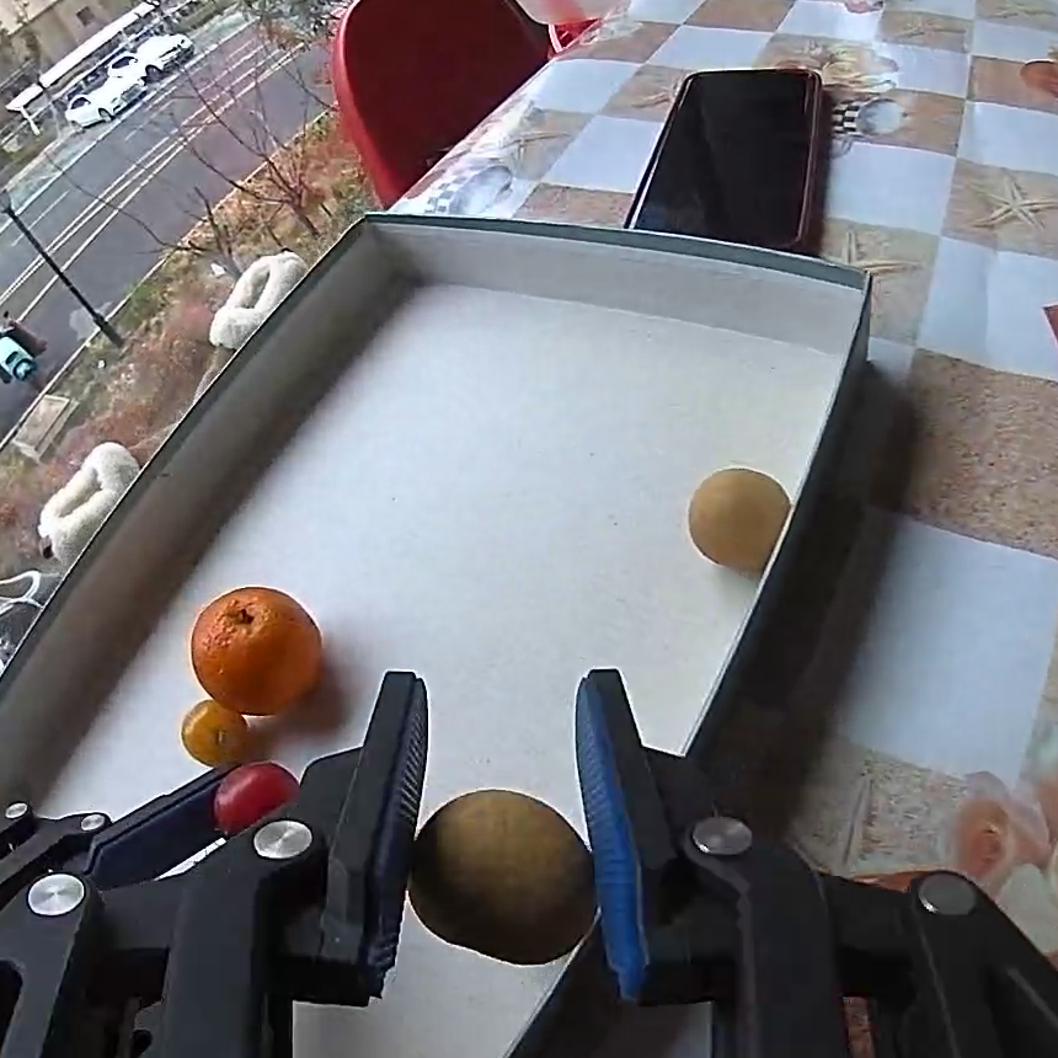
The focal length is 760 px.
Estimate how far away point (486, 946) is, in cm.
9.3
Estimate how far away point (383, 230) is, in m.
0.30
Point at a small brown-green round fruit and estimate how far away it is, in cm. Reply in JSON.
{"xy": [498, 883], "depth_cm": 9.3}
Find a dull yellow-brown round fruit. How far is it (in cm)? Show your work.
Pixel: (737, 512)
Edge pixels: (715, 561), (756, 472)
Apparent span = √((756 - 715)² + (561 - 472)²) = 98 px
Physical span ≈ 2.5 cm
Distance from the camera = focal length × physical span / apparent span = 760 × 2.5 / 98 = 19.4 cm
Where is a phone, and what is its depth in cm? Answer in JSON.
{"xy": [737, 156], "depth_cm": 29.6}
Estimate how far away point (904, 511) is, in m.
0.19
